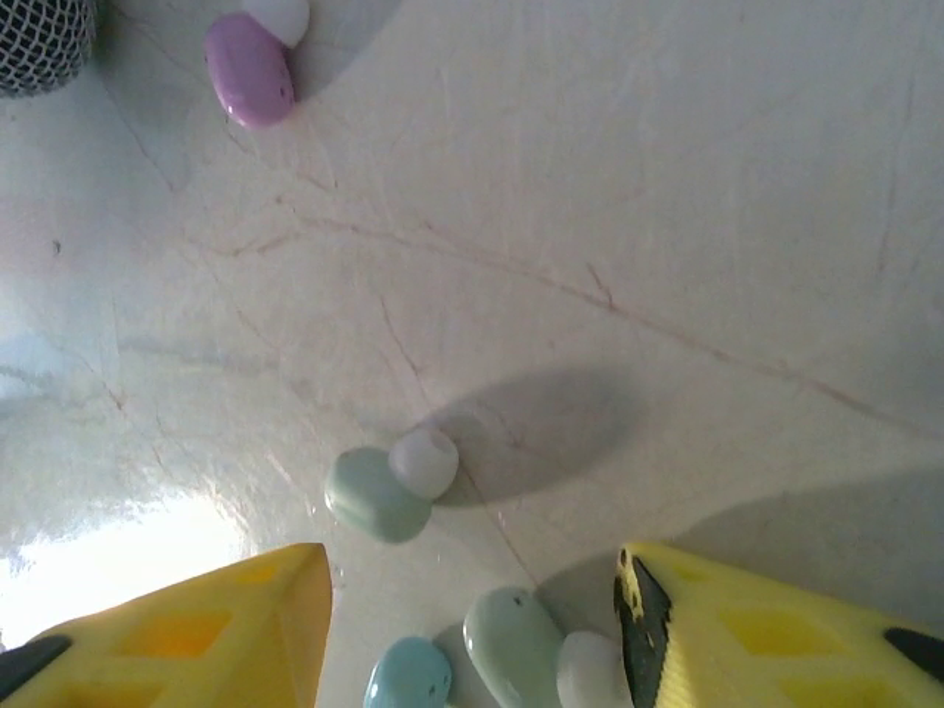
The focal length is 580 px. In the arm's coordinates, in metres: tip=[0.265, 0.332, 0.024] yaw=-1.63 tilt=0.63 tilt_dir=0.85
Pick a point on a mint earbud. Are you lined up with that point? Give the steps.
Mint earbud: pixel (376, 494)
Where the gripper would land if it went straight down: (510, 544)
Gap right in the picture ~ -0.020 m
Gap up in the picture ~ 0.010 m
Picture right, in the arm's axes = (cos(yaw), sin(yaw)) = (cos(-1.63), sin(-1.63)) = (-0.059, -0.998)
Picture up, in the arm's axes = (-sin(yaw), cos(yaw)) = (0.998, -0.059)
Move = gap right * picture right + gap up * picture up = -0.020 * (-0.059, -0.998) + 0.010 * (0.998, -0.059) = (0.011, 0.019) m
New position = tip + move = (0.265, 0.332) + (0.011, 0.019) = (0.276, 0.351) m
Distance to move = sqrt(0.011**2 + 0.019**2) = 0.022 m
Lined up (within 0.02 m)? 0.022 >= 0.02, so no
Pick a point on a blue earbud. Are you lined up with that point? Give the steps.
Blue earbud: pixel (409, 679)
Where the gripper would land if it went straight down: (510, 544)
Gap right in the picture ~ -0.016 m
Gap up in the picture ~ -0.026 m
Picture right, in the arm's axes = (cos(yaw), sin(yaw)) = (cos(-1.63), sin(-1.63)) = (-0.059, -0.998)
Picture up, in the arm's axes = (-sin(yaw), cos(yaw)) = (0.998, -0.059)
Move = gap right * picture right + gap up * picture up = -0.016 * (-0.059, -0.998) + (-0.026) * (0.998, -0.059) = (-0.025, 0.018) m
New position = tip + move = (0.265, 0.332) + (-0.025, 0.018) = (0.240, 0.350) m
Distance to move = sqrt((-0.025)**2 + 0.018**2) = 0.031 m
Lined up (within 0.02 m)? 0.031 >= 0.02, so no
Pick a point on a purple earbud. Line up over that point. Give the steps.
Purple earbud: pixel (250, 67)
Where the gripper would land if it went straight down: (510, 544)
Gap right in the picture ~ -0.046 m
Gap up in the picture ~ 0.088 m
Picture right, in the arm's axes = (cos(yaw), sin(yaw)) = (cos(-1.63), sin(-1.63)) = (-0.059, -0.998)
Picture up, in the arm's axes = (-sin(yaw), cos(yaw)) = (0.998, -0.059)
Move = gap right * picture right + gap up * picture up = -0.046 * (-0.059, -0.998) + 0.088 * (0.998, -0.059) = (0.091, 0.041) m
New position = tip + move = (0.265, 0.332) + (0.091, 0.041) = (0.356, 0.373) m
Distance to move = sqrt(0.091**2 + 0.041**2) = 0.100 m
Lined up before the move (within 0.02 m)? 0.100 >= 0.02, so no
